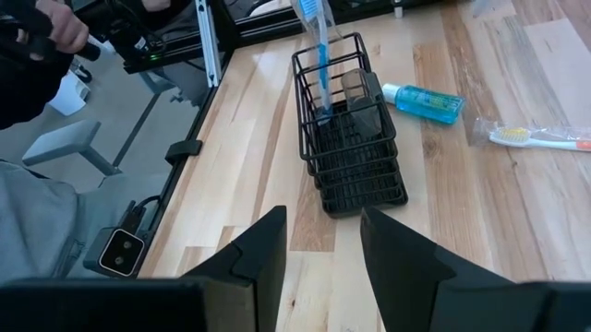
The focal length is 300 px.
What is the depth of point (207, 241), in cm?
34.2
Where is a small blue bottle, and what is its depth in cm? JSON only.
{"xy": [438, 106], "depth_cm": 32.2}
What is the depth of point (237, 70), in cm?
53.9
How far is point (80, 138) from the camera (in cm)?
74.0
